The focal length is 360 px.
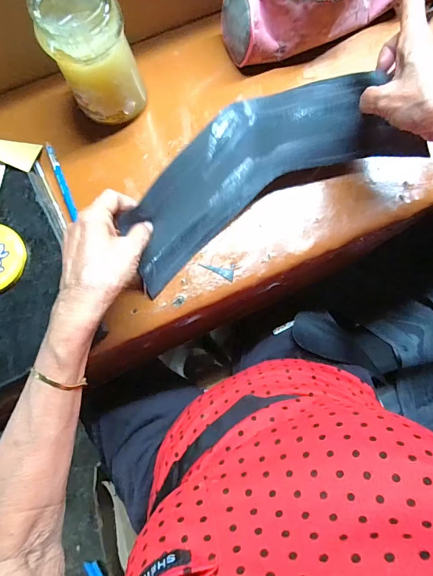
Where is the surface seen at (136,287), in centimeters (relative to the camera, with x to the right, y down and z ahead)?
(-8.4, -0.2, 37.6)

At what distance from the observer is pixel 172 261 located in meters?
0.378

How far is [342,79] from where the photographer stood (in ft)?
1.113

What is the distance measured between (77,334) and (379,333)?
0.534m

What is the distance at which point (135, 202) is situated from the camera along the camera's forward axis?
34.5 cm

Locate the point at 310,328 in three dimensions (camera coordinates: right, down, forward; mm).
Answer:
(124, 52, 472)

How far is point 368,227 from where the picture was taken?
0.391 m

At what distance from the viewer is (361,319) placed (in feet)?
2.085

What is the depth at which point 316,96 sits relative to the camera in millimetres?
352

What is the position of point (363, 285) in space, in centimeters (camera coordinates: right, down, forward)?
(25.9, -0.6, 62.6)

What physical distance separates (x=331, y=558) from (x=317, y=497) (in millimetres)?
35

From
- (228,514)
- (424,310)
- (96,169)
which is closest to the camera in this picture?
(228,514)

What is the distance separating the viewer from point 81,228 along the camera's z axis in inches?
11.58

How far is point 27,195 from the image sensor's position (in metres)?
0.376

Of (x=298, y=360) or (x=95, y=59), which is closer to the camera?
(x=95, y=59)

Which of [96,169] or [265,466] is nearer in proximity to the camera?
[265,466]

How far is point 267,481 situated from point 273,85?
40.8 centimetres

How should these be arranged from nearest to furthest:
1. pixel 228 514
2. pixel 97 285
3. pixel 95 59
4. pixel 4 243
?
pixel 228 514
pixel 97 285
pixel 95 59
pixel 4 243

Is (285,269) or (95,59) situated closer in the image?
(95,59)

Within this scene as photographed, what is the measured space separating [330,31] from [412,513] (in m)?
0.458

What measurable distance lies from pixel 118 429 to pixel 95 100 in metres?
0.394

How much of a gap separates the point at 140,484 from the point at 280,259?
325 mm

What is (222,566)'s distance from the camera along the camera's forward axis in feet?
0.675
